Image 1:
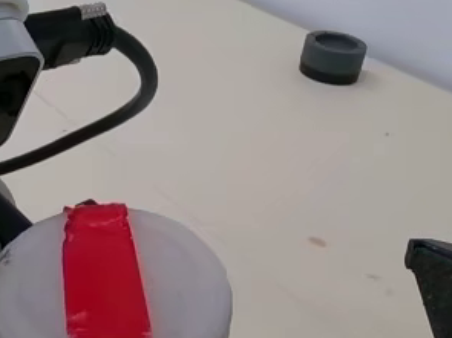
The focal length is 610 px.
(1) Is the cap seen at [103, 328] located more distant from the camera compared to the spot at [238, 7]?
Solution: no
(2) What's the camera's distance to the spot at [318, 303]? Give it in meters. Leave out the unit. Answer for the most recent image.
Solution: 0.370
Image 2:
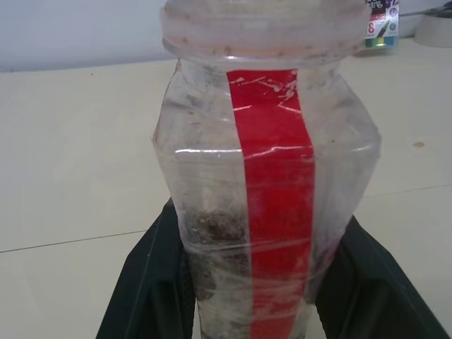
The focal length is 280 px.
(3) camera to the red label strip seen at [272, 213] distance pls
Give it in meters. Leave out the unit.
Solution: 0.057
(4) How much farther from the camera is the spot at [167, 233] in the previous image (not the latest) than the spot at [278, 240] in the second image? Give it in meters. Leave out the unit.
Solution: 0.043
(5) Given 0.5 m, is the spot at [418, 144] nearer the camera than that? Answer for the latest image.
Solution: yes
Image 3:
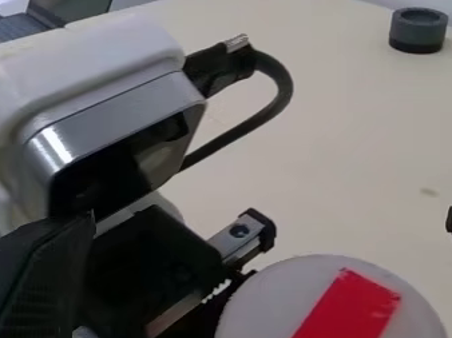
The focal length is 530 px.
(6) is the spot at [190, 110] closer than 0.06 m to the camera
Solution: no
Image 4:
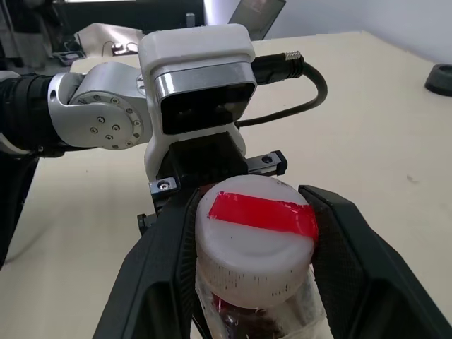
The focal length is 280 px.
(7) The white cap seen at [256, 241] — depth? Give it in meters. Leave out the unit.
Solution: 0.077
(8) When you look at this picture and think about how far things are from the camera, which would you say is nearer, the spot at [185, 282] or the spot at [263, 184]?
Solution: spot at [185, 282]
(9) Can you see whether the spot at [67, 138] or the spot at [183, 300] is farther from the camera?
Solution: spot at [67, 138]
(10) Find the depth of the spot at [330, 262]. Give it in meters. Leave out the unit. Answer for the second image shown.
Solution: 0.066
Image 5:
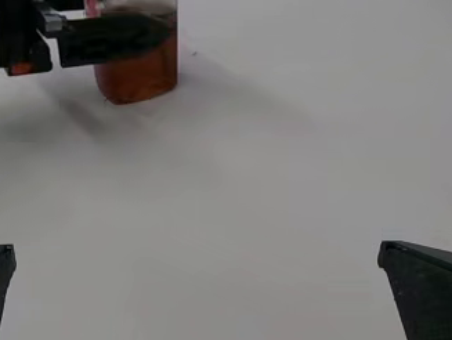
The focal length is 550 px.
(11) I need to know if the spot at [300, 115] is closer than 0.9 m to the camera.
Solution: yes
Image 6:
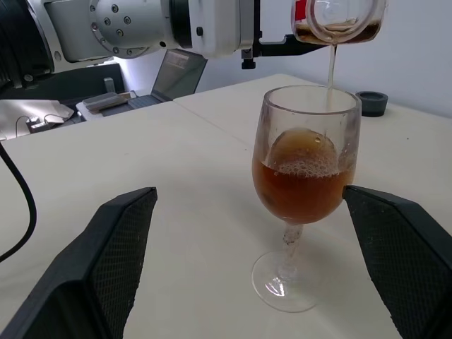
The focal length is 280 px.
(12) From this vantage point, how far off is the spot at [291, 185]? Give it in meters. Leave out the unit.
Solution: 0.171
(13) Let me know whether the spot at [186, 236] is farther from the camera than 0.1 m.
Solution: yes
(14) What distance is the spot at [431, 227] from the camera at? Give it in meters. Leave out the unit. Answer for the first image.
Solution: 0.465
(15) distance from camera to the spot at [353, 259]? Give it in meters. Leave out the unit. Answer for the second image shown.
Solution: 0.062
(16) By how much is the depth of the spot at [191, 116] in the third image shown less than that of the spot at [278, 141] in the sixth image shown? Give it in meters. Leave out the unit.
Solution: 0.041
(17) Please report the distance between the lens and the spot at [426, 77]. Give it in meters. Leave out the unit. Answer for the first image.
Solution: 0.734
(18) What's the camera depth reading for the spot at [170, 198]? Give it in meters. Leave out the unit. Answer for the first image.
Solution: 0.435
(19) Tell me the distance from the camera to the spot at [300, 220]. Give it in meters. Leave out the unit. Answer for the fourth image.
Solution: 0.080
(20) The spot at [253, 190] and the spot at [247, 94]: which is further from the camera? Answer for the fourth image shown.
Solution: spot at [247, 94]
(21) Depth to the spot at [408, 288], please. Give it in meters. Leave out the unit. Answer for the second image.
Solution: 0.061
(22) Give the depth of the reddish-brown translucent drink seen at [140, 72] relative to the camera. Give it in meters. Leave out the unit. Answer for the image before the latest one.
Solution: 0.378
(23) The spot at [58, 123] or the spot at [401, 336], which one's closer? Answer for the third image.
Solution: spot at [401, 336]
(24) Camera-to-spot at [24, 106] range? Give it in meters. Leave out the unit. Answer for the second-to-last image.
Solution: 0.398
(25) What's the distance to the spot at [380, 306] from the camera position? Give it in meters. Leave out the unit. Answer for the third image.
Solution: 0.090
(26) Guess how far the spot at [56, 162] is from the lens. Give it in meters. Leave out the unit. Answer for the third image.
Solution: 0.105
